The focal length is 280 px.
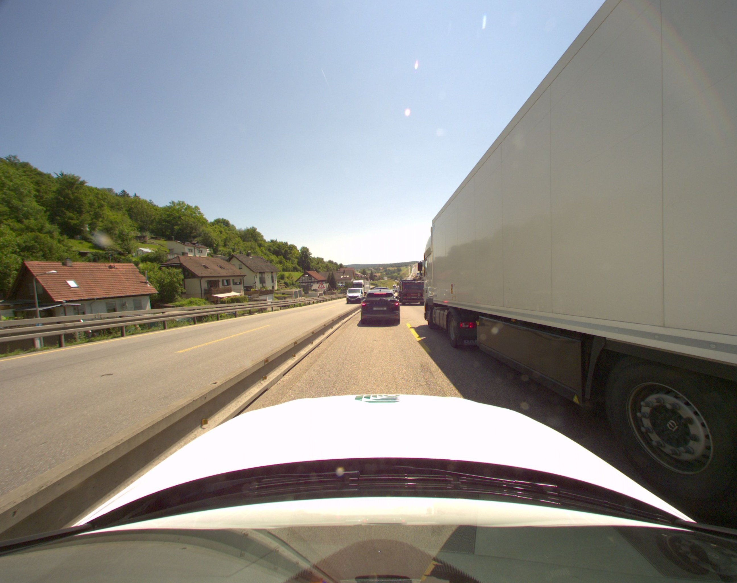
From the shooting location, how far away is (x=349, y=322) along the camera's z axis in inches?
530

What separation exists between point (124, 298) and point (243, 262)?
3651 cm

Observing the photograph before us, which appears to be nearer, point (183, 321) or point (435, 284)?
point (435, 284)

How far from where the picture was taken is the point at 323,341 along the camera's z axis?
332 inches

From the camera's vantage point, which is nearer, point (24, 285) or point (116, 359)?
point (116, 359)

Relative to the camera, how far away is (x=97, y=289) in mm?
33644

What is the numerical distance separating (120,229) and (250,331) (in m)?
79.5

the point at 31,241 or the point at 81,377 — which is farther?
the point at 31,241

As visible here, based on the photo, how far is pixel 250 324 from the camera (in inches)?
519

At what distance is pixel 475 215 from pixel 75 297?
43932 mm

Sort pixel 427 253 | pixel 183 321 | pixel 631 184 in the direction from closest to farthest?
pixel 631 184
pixel 427 253
pixel 183 321

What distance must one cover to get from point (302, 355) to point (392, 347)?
95.5 inches

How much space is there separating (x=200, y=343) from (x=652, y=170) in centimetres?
1013

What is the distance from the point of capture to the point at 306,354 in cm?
647

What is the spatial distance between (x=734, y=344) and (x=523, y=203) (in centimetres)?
261

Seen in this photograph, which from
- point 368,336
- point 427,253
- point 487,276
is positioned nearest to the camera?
point 487,276

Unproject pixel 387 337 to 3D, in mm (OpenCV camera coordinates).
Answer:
(435, 1524, 9003)

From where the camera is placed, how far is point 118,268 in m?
38.3

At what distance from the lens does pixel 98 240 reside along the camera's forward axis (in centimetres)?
6592

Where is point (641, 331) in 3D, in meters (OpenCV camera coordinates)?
(2.01, 0.31, 2.07)

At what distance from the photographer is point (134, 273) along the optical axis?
1552 inches

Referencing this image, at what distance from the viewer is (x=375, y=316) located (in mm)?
11822

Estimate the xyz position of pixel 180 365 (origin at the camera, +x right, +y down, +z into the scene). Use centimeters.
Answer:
(-415, 159, 594)
